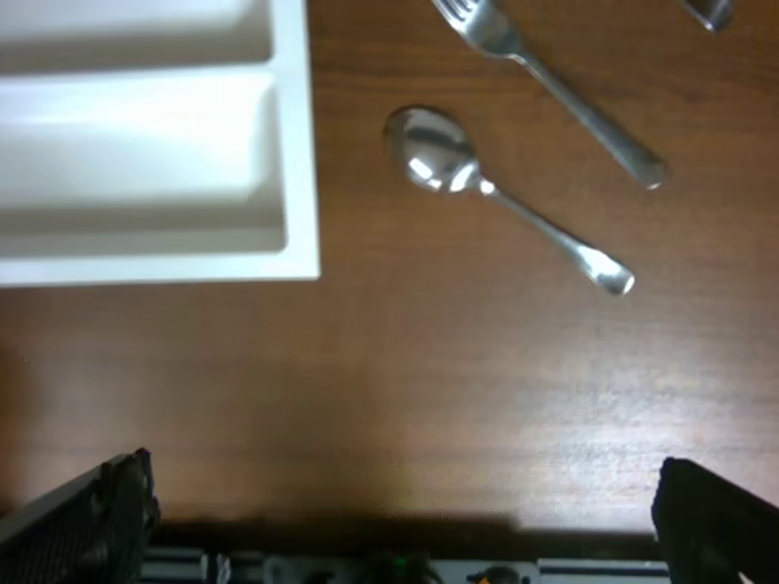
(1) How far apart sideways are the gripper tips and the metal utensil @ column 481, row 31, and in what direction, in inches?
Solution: Right by 2 inches.
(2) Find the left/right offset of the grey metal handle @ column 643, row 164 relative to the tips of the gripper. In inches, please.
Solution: Right by 6 inches.
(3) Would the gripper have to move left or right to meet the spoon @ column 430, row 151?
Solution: Right.
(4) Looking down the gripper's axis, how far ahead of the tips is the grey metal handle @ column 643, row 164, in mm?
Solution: 269 millimeters.
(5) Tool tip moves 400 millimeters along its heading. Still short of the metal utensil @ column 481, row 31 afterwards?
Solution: No.
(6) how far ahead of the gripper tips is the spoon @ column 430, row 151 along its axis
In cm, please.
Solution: 27 centimeters.
